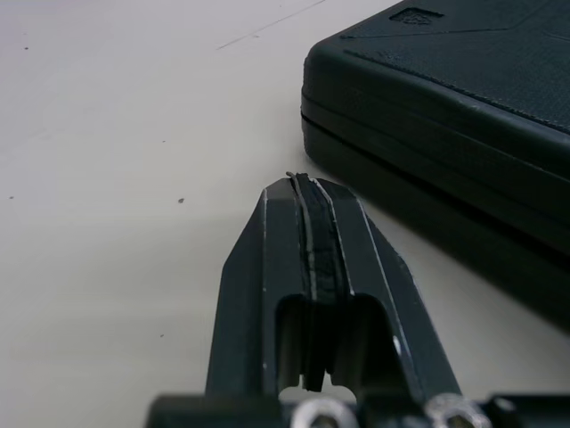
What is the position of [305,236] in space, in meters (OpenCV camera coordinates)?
(0.004, 0.004, 0.065)

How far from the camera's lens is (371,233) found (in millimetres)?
66

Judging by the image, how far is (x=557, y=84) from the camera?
107 millimetres

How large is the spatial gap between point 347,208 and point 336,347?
0.087 ft

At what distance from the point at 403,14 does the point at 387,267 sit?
0.142 metres

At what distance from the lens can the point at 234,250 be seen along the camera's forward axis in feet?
0.211

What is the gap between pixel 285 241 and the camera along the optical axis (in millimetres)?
64

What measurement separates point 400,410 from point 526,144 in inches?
3.12

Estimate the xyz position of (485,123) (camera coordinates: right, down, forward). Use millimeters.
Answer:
(57, -26, 99)

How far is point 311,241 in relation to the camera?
0.211 feet

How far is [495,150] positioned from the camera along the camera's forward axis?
0.327ft

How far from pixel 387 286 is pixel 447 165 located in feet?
0.230

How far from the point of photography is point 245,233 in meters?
0.067

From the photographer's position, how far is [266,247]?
6.3 cm

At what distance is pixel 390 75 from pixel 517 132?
43 mm

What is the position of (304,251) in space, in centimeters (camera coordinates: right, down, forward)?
(0.3, 0.7, 6.3)

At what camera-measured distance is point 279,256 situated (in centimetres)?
6.1
